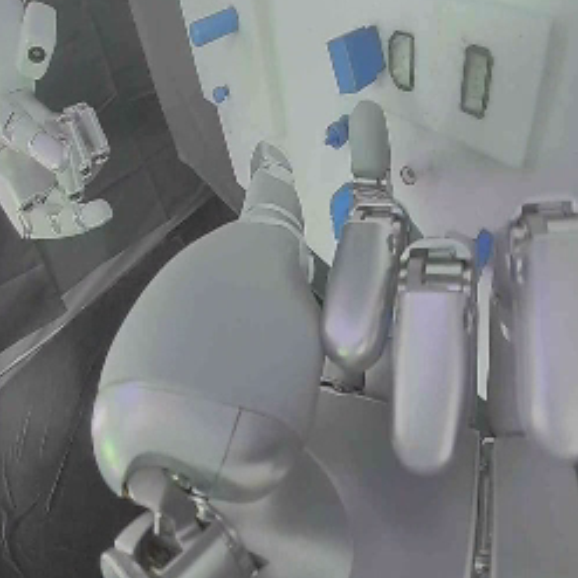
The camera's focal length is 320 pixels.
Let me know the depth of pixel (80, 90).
About 872 millimetres from the camera.
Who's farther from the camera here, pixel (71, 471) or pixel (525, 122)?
The more distant is pixel (71, 471).
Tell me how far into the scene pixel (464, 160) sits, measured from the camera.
It's roughly 131 millimetres from the lens.
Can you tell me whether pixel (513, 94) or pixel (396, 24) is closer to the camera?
Looks like pixel (513, 94).
